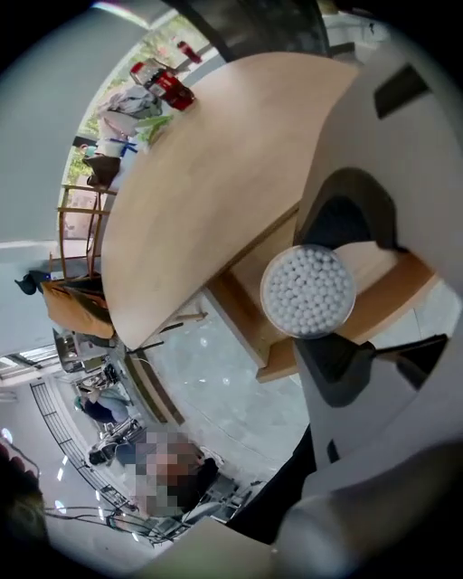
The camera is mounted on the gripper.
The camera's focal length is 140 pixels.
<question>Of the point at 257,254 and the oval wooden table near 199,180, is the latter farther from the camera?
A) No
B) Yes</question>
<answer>A</answer>
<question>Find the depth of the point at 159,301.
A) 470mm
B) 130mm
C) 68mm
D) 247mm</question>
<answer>D</answer>
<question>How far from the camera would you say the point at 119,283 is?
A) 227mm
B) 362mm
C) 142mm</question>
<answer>B</answer>
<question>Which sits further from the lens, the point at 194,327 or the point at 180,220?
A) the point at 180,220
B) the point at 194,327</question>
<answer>B</answer>
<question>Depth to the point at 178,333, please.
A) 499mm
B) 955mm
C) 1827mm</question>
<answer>B</answer>
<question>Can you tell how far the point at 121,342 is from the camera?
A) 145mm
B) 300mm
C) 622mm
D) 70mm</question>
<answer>C</answer>
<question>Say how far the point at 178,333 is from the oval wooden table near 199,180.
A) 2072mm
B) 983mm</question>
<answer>B</answer>
